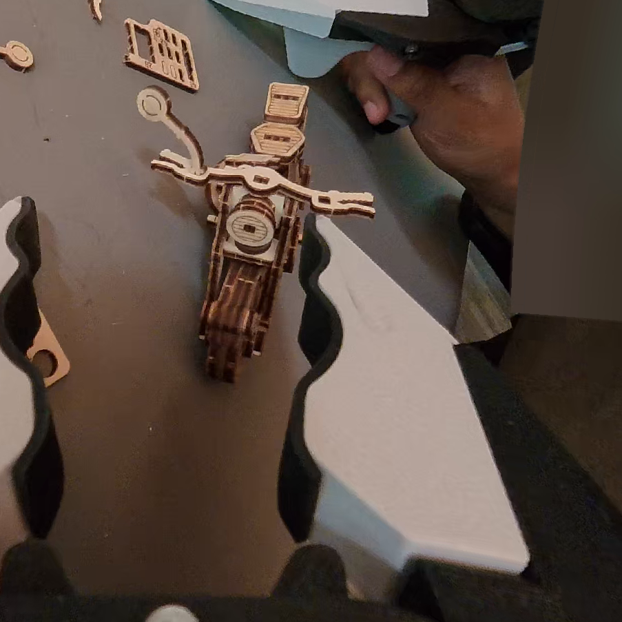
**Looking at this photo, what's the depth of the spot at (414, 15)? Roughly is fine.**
The spot at (414, 15) sits about 25 centimeters away.

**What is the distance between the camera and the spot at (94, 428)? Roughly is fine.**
That's 14 centimeters.

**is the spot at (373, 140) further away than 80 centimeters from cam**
Nope.

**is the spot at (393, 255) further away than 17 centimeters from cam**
Yep.

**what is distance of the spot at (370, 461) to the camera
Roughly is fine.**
Roughly 8 centimeters from the viewpoint.

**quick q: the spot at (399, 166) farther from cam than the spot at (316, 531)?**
Yep.

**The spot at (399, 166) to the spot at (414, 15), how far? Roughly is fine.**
Close to 14 centimeters.

